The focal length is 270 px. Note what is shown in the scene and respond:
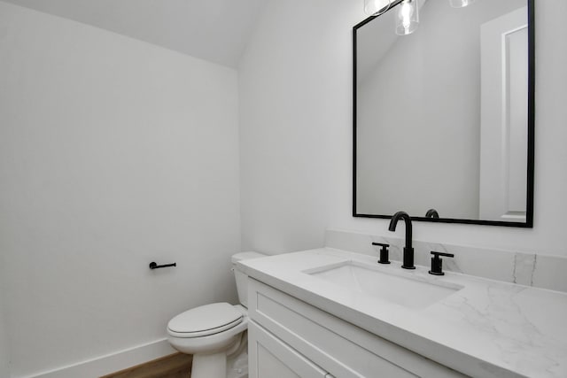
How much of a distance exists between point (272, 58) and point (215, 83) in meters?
0.56

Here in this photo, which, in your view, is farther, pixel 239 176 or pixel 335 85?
pixel 239 176

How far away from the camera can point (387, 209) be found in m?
1.15

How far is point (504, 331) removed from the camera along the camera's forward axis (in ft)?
1.66

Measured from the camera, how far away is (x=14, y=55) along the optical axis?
4.80 feet

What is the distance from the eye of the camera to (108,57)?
67.2 inches

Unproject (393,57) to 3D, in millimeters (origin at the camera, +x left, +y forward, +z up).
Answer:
(-474, 1141, 568)

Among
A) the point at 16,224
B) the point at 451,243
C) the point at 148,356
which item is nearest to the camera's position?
the point at 451,243

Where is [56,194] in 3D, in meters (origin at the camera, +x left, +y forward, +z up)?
(1.33, 1.55, -0.03)

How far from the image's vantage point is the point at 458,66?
939 mm

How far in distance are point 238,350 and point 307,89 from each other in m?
1.64

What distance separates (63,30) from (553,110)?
2.34 metres

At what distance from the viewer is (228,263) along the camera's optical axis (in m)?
2.17

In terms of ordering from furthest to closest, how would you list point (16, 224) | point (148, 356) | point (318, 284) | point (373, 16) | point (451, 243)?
point (148, 356) > point (16, 224) > point (373, 16) > point (451, 243) > point (318, 284)

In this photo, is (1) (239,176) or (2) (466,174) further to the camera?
(1) (239,176)

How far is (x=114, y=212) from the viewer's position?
67.7 inches

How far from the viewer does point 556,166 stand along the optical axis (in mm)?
729

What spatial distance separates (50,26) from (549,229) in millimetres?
2492

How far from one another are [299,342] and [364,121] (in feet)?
3.11

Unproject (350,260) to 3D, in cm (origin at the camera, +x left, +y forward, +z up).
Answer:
(-28, 111, -30)

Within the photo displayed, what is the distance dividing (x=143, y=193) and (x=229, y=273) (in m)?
0.91

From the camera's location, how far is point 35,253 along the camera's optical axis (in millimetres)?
1502

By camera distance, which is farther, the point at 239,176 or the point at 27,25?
the point at 239,176
